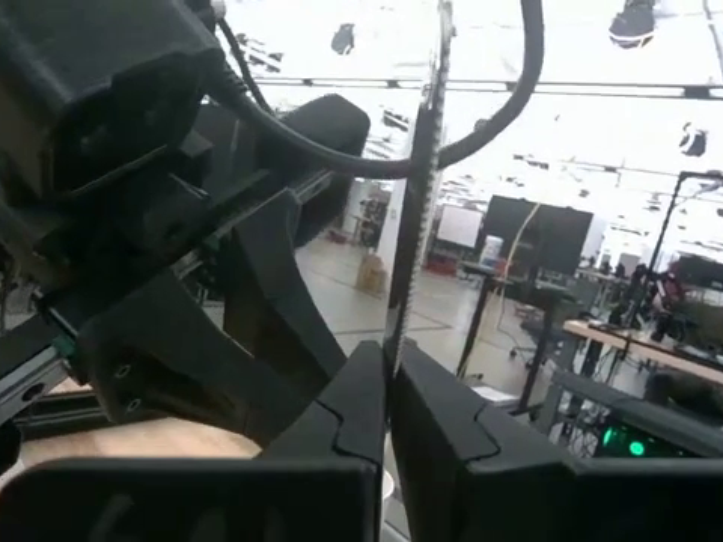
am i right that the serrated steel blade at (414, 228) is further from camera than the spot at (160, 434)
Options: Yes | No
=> No
